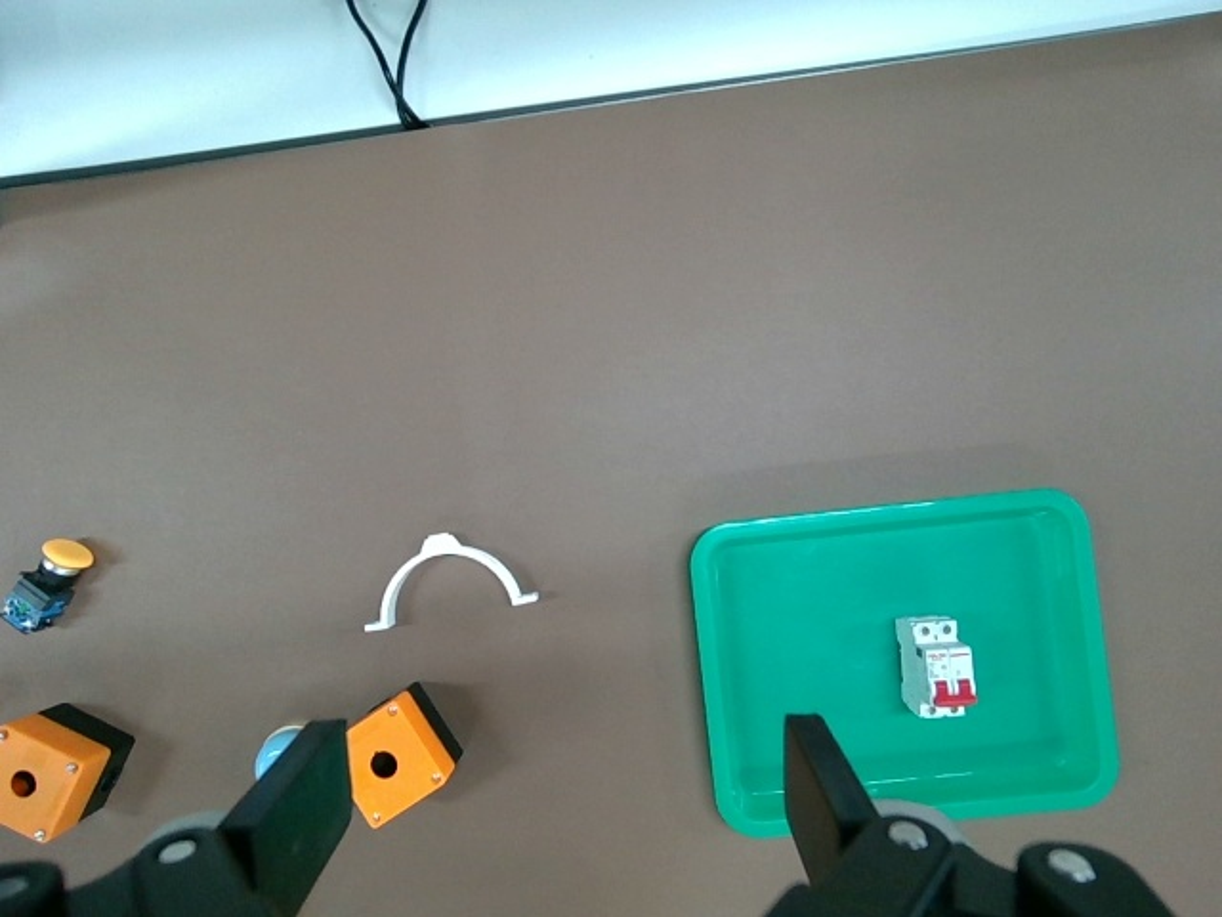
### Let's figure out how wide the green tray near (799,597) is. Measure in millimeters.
around 332 mm

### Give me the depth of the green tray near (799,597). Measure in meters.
around 0.641 m

